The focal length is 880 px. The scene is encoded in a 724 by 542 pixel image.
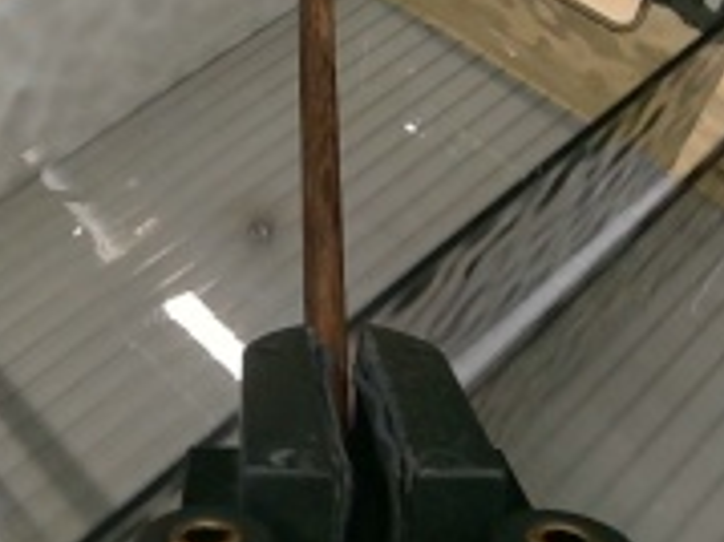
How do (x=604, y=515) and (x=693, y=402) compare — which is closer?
(x=604, y=515)

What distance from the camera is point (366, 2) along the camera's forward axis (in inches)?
14.15

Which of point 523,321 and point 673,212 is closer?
point 673,212

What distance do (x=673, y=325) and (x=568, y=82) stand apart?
0.327 feet

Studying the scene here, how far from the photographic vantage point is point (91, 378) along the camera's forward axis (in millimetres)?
259

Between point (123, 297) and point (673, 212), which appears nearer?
point (673, 212)

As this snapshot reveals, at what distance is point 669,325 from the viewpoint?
281 mm

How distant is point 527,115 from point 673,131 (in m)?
0.060

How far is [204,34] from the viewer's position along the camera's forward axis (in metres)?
0.327

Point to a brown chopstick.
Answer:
[321, 111]

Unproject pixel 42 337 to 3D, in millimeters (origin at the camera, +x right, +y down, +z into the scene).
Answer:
(-101, 21, 266)

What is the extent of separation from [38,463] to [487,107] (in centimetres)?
19.7

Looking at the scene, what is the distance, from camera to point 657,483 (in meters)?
0.251

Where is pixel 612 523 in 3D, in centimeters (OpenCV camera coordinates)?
(6.7, 6.9, 24.4)

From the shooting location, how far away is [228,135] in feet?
1.036

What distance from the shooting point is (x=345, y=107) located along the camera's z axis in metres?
0.326

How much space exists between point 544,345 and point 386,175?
11.6cm

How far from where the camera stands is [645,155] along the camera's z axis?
10.80 inches
